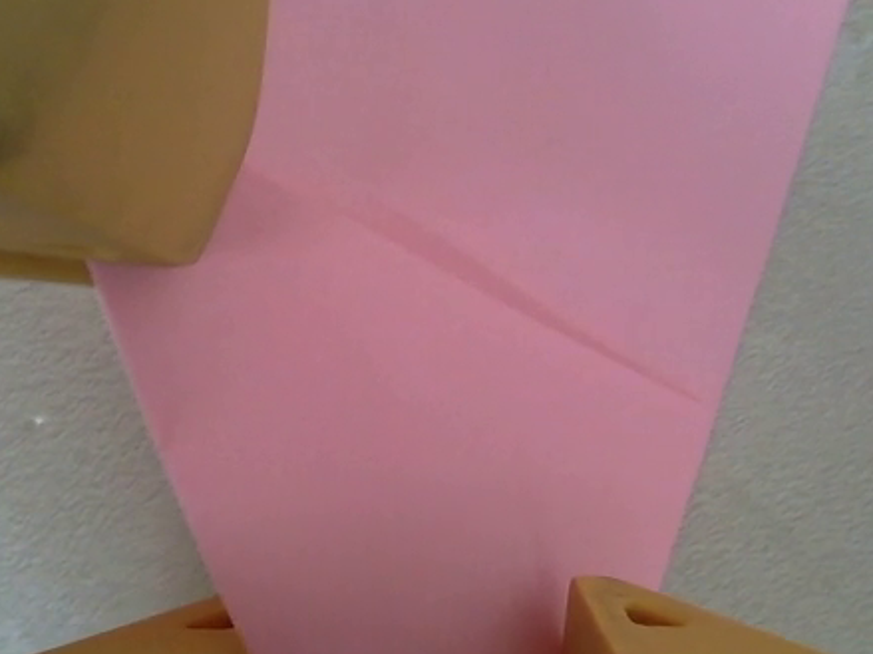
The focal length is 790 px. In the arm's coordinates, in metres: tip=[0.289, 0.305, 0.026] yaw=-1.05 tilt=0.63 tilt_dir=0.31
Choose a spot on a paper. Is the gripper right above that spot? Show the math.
Paper: pixel (428, 382)
Going straight down, the gripper lands at: (431, 607)
Offset right in the image ≈ 0.000 m
Offset up in the image ≈ 0.029 m
Image right, in the arm's axes = (cos(yaw), sin(yaw)) = (cos(-1.05), sin(-1.05)) = (0.498, -0.867)
Image up, in the arm's axes = (-sin(yaw), cos(yaw)) = (0.867, 0.498)
Move = offset right * image right + offset up * image up = 0.000 * (0.498, -0.867) + 0.029 * (0.867, 0.498) = (0.025, 0.014) m
New position = tip + move = (0.289, 0.305) + (0.025, 0.014) = (0.314, 0.319) m
Distance to move = sqrt(0.025^2 + 0.014^2) = 0.029 m
Lined up (within 0.02 m)? 0.029 >= 0.02, so no
